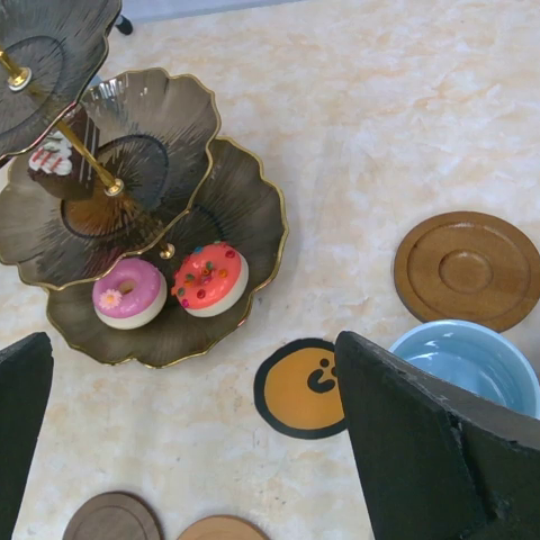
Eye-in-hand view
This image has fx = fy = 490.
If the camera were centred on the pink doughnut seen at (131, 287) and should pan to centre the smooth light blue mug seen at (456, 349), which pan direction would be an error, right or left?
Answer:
left
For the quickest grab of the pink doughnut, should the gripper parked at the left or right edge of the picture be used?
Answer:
left
